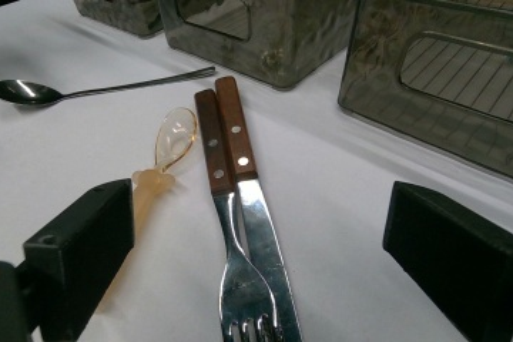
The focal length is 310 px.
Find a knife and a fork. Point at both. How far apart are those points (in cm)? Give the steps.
Knife: at (264, 255), depth ≈ 14.5 cm
Fork: at (247, 304), depth ≈ 13.1 cm
Gap across the image ≈ 1.9 cm
Depth gap = 14.5 − 13.1 = 1.4 cm
Straight-line distance = √(gap across the image² + depth gap²) = √(1.9² + 1.4²) = 2.4 cm
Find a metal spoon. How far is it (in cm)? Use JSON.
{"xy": [19, 91], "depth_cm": 25.9}
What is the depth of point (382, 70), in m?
0.175
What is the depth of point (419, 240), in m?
0.081
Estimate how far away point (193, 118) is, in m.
0.222
